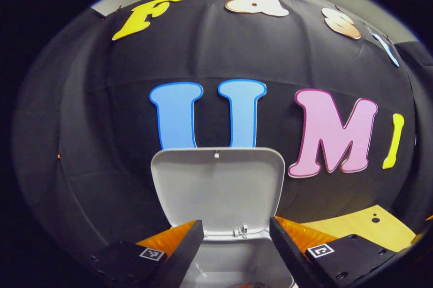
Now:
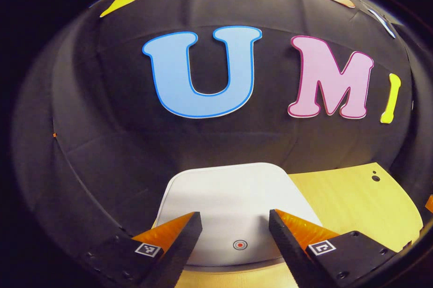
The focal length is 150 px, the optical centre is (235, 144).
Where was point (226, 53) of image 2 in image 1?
[230, 111]
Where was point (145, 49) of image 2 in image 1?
[152, 97]
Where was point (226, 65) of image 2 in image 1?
[230, 125]
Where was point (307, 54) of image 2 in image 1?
[310, 111]
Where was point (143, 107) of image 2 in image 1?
[147, 155]
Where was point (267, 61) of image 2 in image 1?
[270, 120]
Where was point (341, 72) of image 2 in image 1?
[344, 126]
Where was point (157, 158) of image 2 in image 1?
[156, 202]
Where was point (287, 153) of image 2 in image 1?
[286, 207]
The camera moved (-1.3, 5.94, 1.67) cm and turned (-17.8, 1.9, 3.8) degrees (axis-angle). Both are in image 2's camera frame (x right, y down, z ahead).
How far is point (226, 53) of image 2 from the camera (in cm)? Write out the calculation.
Same point in image 1: (230, 111)
Lens distortion: too large to triangulate
Depth by eye: about 33.5 cm
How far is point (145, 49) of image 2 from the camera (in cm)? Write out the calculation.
Same point in image 1: (152, 97)
Lens distortion: too large to triangulate
Depth by eye: about 28.7 cm
